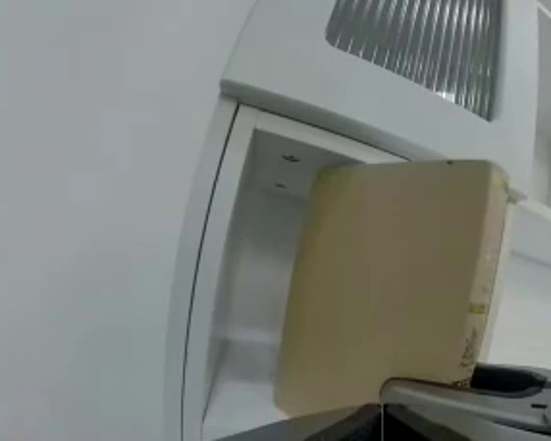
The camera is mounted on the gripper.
Is the separation between the spot at pixel (289, 197) and the camera under 10 in?
=> No.
For my depth test, please say which of the spot at pixel (438, 326) and the spot at pixel (236, 197) is the farther object.
=> The spot at pixel (236, 197).
Estimate how far the spot at pixel (236, 197) lies from the spot at pixel (289, 197) in the physical scene. [inches]
=> 9.4 in.
Now find how far the spot at pixel (492, 384) is from the spot at pixel (259, 85). [inches]
=> 10.7 in.
